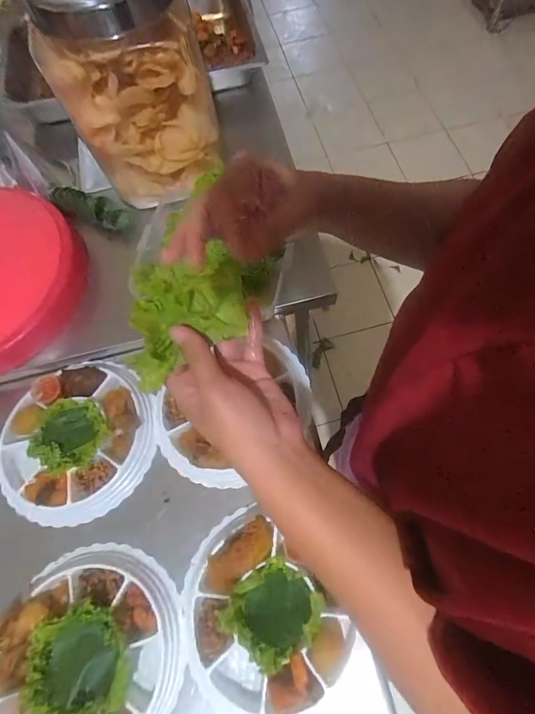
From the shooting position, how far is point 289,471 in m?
0.251

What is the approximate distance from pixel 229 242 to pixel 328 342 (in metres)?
1.184

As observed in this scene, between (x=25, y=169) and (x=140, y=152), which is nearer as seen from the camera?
(x=140, y=152)

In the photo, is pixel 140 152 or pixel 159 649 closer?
pixel 159 649

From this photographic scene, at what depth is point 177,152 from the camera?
2.036ft

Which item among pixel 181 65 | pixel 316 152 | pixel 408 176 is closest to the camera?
pixel 181 65

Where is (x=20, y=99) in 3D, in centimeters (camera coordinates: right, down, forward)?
(-45.6, -48.8, 75.9)

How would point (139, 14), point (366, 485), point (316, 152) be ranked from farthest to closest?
1. point (316, 152)
2. point (139, 14)
3. point (366, 485)

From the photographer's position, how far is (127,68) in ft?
1.688

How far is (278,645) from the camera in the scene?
45.3 cm

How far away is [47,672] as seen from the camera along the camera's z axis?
48.6cm

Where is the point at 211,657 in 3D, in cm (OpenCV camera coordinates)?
(-5.9, 33.7, 46.9)

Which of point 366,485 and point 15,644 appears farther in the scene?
point 15,644

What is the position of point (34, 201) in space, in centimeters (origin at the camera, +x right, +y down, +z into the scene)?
(-39.2, -27.0, 69.8)

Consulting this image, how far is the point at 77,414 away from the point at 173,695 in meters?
0.370

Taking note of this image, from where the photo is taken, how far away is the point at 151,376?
0.899 ft

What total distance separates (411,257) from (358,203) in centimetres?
8.2

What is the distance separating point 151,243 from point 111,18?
0.898 feet

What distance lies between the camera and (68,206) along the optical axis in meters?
0.712

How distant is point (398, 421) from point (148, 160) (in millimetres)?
574

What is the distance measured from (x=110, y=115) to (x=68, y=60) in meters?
0.070

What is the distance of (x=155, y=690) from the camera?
0.477 m

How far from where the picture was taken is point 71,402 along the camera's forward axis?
608 mm
